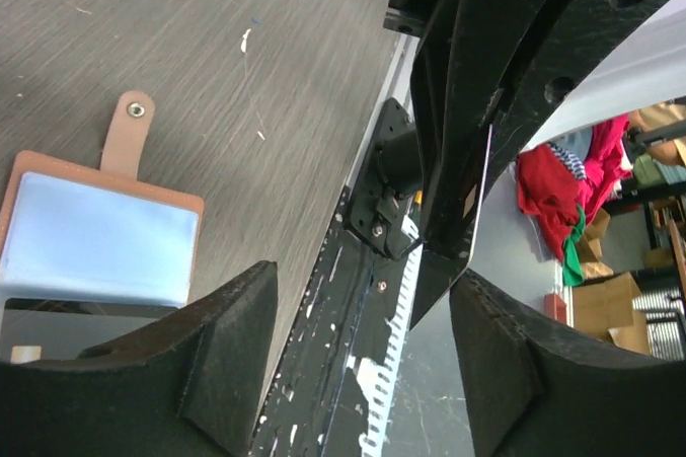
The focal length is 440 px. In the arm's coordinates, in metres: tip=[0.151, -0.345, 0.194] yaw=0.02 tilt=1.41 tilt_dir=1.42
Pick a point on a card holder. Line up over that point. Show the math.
Card holder: at (95, 236)
Going straight down, the gripper lands at: (144, 339)
Offset right in the image ≈ -0.044 m
Offset up in the image ≈ 0.049 m
Image right, in the arm's axes = (cos(yaw), sin(yaw)) = (cos(0.02), sin(0.02)) = (1.000, 0.020)
Image up, in the arm's axes = (-sin(yaw), cos(yaw)) = (-0.020, 1.000)
Move = offset right × image right + offset up × image up = -0.044 × (1.000, 0.020) + 0.049 × (-0.020, 1.000) = (-0.045, 0.048) m
Target = tip + move = (0.151, -0.345) + (-0.045, 0.048) = (0.106, -0.297) m
Length of the move = √((-0.045)² + 0.048²) = 0.066 m
Lined up to begin with (within 0.02 m)? 0.066 ≥ 0.02, so no
